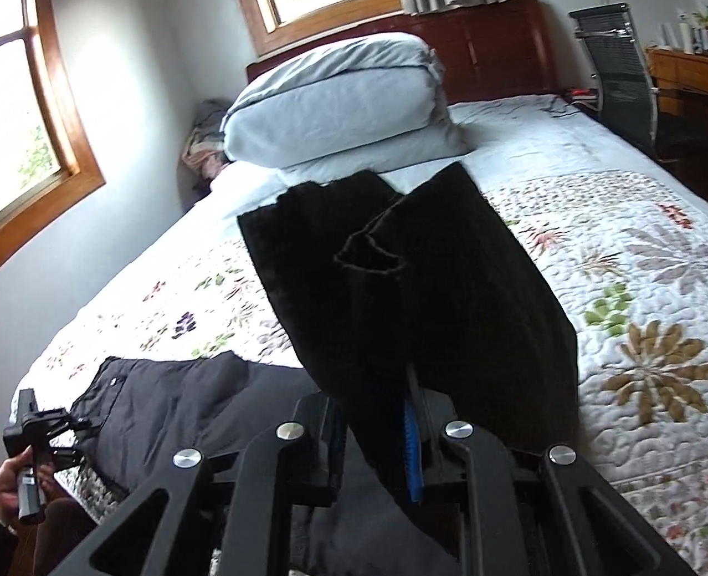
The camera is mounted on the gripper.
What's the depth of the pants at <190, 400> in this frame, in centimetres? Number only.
39.3
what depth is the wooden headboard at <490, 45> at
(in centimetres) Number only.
137.6
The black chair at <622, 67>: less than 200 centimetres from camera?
yes
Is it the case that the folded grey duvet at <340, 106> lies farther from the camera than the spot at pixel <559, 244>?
yes
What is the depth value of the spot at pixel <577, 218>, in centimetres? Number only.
50.2
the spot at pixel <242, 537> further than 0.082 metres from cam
no
